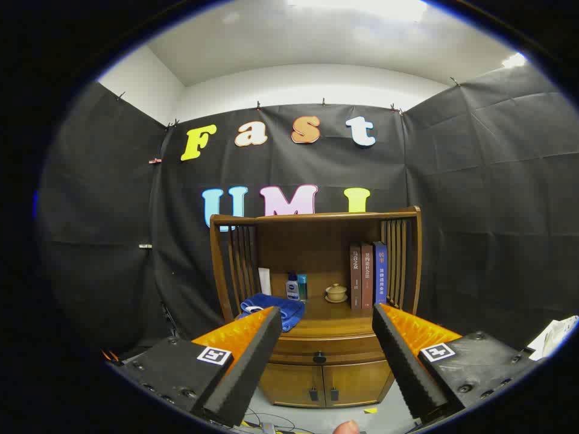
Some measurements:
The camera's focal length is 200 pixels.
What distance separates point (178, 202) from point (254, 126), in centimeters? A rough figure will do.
~80 cm
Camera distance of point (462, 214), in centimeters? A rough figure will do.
~73 cm
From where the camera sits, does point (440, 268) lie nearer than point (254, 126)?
Yes
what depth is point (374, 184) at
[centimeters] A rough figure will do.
~115 cm
